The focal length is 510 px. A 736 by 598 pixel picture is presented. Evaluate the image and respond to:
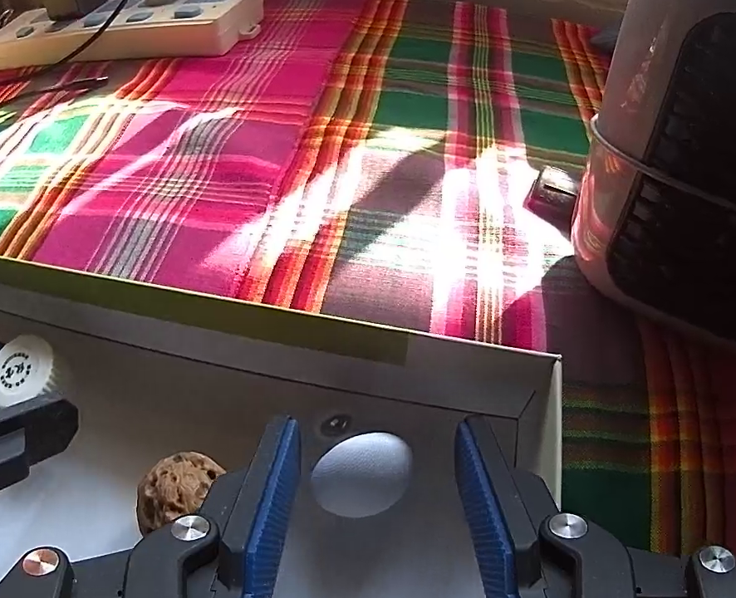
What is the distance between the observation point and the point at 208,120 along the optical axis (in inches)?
9.17

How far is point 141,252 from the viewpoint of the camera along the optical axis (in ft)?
0.605

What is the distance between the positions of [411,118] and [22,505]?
234 millimetres

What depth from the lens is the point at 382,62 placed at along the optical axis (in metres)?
0.281

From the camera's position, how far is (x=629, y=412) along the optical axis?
0.478 feet

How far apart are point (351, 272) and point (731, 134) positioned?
0.130 metres

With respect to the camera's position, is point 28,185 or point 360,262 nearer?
point 360,262

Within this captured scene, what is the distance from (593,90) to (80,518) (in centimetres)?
33.0

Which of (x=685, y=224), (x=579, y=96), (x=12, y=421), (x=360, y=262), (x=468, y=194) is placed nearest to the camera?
(x=12, y=421)

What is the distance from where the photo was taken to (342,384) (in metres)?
0.144

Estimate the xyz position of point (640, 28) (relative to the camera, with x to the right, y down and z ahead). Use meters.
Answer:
(0.073, -0.073, 0.109)

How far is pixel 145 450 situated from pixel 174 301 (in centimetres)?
4.6

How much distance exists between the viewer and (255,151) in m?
0.222

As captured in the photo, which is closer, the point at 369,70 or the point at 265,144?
the point at 265,144

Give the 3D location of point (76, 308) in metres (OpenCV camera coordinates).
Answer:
(-0.093, 0.003, 0.145)

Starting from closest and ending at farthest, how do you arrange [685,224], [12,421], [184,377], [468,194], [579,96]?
[12,421]
[685,224]
[184,377]
[468,194]
[579,96]

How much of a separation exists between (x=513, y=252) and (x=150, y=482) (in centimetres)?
14.5

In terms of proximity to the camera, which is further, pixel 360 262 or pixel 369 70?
pixel 369 70

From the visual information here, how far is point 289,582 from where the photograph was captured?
0.379 feet

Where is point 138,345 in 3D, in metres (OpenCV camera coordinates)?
(-0.074, 0.015, 0.153)

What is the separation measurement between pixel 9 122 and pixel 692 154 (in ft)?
1.174

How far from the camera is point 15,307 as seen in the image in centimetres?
15.7

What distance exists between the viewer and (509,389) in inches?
5.09
